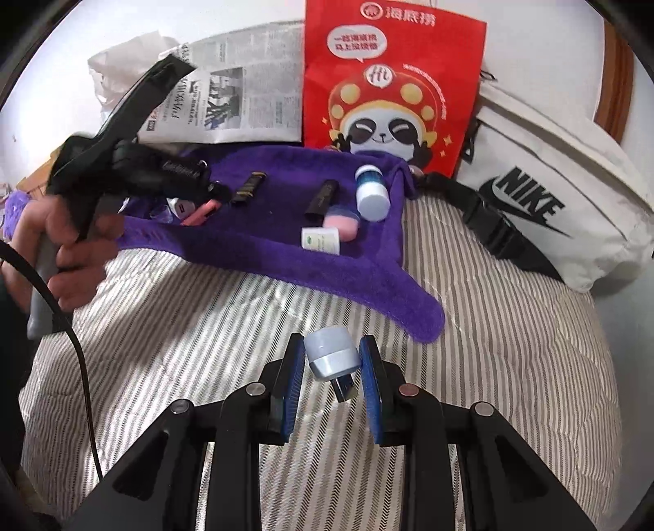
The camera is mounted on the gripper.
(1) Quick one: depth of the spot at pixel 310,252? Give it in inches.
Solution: Its depth is about 7.5 in.
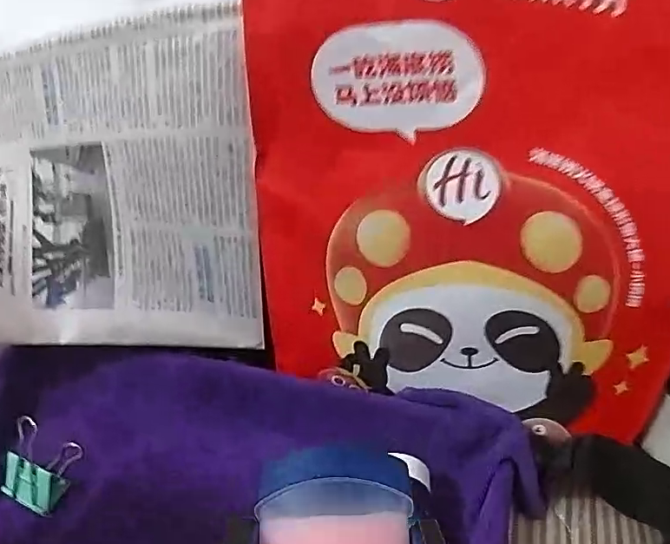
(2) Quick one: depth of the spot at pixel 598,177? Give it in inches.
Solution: Its depth is about 8.4 in.
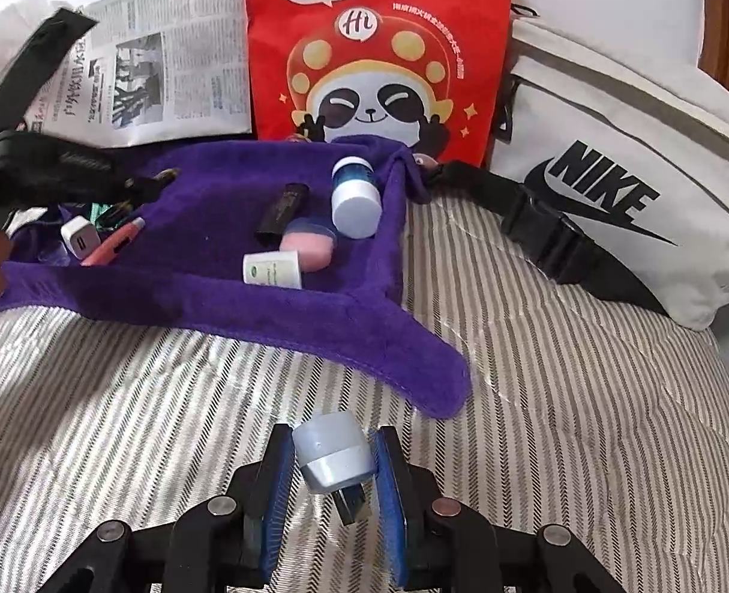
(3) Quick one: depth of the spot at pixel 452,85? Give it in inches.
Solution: Its depth is about 11.2 in.
